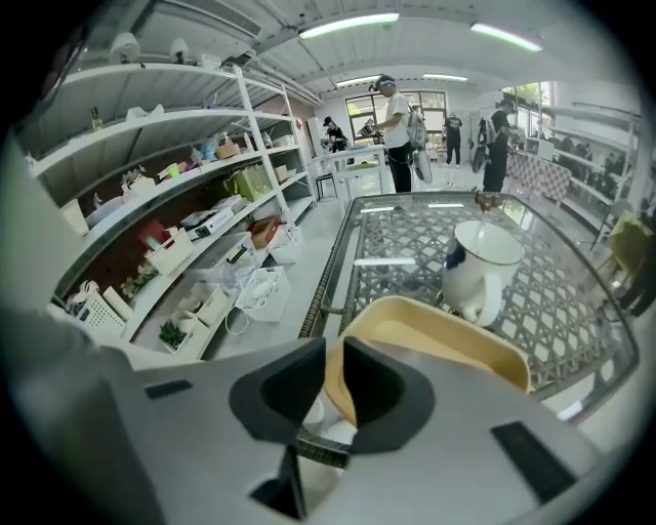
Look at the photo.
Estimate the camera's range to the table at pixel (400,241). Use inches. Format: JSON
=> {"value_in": 12.5}
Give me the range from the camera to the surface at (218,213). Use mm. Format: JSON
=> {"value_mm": 896}
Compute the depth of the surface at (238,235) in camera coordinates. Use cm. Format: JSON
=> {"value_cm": 109.5}
